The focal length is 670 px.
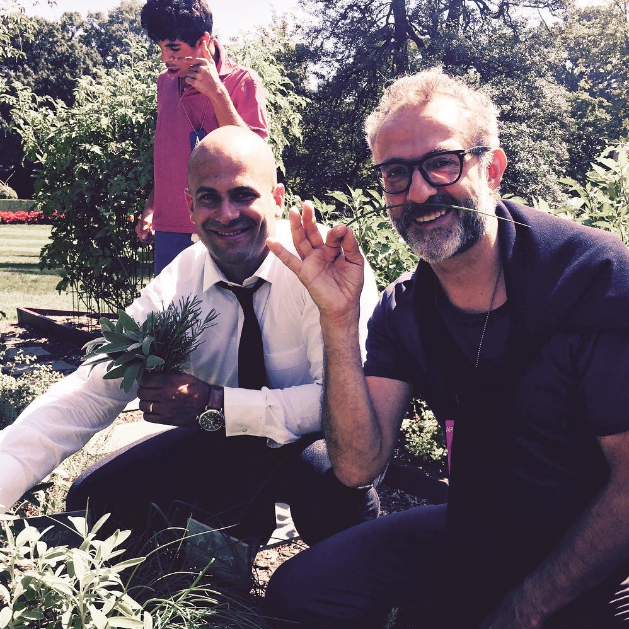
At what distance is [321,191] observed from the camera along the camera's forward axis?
65.8 feet

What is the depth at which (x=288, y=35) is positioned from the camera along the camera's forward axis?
2358cm

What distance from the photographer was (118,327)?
225cm

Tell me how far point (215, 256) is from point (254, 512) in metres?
1.00

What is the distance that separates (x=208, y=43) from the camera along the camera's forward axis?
11.6 feet

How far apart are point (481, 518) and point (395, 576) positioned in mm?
376

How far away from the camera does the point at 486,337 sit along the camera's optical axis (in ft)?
6.67

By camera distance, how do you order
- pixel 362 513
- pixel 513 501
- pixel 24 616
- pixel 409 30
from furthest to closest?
pixel 409 30
pixel 362 513
pixel 513 501
pixel 24 616

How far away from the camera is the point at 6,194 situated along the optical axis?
460 centimetres

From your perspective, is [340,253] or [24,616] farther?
[340,253]

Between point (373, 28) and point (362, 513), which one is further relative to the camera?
point (373, 28)

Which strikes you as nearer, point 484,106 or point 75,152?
point 484,106

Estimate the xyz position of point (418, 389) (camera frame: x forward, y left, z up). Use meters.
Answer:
(2.33, -0.36, -0.26)

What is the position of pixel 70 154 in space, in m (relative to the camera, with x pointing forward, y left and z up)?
(7.11, 2.60, 1.70)

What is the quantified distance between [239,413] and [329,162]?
18.9m

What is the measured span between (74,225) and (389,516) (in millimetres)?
6176

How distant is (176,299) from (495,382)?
137 cm

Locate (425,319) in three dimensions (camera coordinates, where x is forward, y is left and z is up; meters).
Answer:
(2.16, -0.36, -0.02)

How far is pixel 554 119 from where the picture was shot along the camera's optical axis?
1993cm

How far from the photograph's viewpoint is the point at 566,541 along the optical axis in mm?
1791

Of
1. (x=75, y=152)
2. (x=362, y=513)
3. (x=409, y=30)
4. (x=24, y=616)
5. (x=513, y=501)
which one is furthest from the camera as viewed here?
(x=409, y=30)

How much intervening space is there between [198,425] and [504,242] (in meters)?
1.24

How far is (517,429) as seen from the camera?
1933mm
